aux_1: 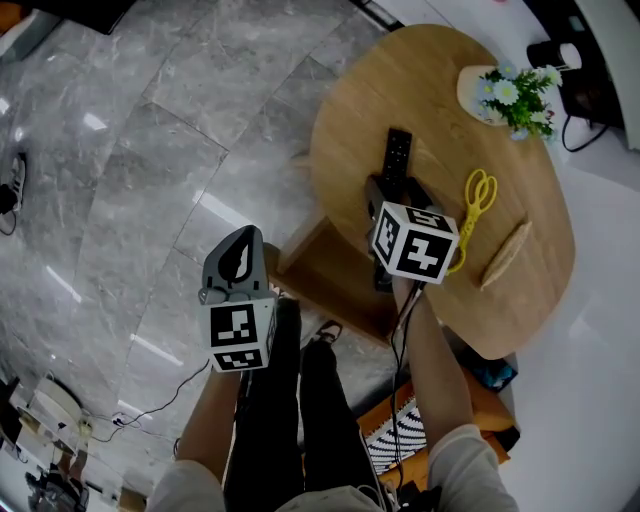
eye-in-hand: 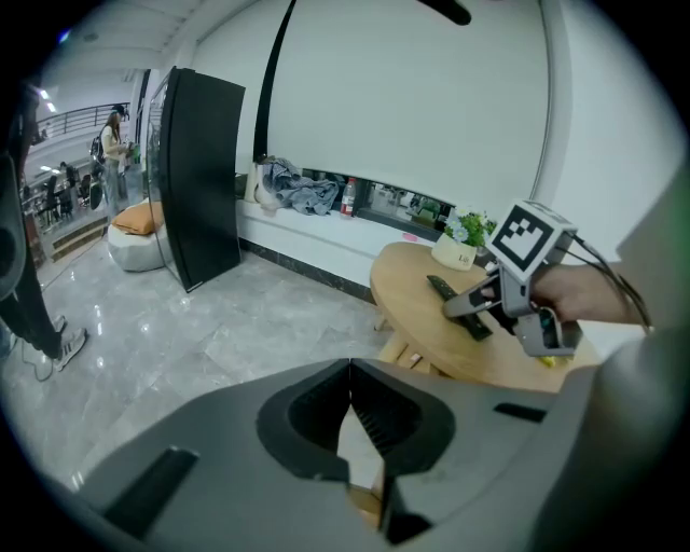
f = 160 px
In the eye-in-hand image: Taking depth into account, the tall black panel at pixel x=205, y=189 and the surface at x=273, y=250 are 547 mm apart.
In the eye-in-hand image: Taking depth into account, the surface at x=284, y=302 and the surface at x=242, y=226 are 714 mm apart.
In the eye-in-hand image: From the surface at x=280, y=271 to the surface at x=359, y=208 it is 655 mm.
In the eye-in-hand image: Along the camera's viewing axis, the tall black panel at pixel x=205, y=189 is 586 mm out.
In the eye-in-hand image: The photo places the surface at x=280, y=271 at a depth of 1022 mm.
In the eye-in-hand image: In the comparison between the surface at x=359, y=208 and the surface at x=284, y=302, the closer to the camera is the surface at x=284, y=302.
